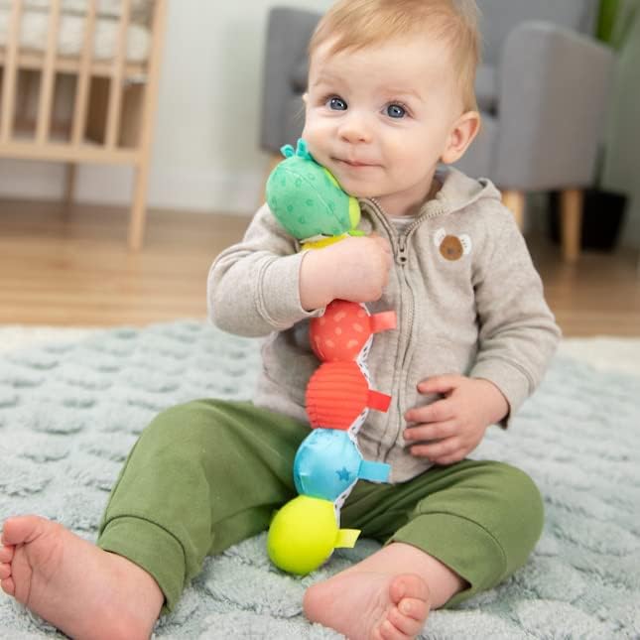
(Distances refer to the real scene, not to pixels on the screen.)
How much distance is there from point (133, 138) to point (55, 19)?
0.36 meters

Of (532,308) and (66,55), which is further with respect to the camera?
(66,55)

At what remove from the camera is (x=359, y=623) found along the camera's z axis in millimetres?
625

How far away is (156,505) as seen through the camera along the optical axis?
67 cm

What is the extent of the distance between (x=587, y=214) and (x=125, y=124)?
145cm

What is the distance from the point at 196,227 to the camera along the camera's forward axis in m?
2.56

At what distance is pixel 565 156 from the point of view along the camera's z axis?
2461 mm

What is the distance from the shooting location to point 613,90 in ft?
10.5

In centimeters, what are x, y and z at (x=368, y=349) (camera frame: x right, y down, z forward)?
(4, 2, 81)

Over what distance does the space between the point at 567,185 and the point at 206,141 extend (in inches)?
41.5

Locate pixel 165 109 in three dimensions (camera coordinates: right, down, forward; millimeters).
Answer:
(-445, -605, 2836)

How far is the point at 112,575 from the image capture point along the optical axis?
611mm

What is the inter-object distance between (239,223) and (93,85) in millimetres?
535

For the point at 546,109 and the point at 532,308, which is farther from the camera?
the point at 546,109

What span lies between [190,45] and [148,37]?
687 millimetres

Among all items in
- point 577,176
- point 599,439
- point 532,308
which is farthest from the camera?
point 577,176

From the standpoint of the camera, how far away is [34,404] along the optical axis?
105 cm

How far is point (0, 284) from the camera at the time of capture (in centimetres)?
165

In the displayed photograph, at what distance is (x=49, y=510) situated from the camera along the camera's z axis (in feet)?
2.61

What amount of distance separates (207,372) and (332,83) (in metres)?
0.58

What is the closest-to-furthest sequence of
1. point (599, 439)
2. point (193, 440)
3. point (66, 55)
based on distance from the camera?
point (193, 440)
point (599, 439)
point (66, 55)

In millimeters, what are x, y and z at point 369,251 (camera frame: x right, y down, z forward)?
(37, -51, 739)
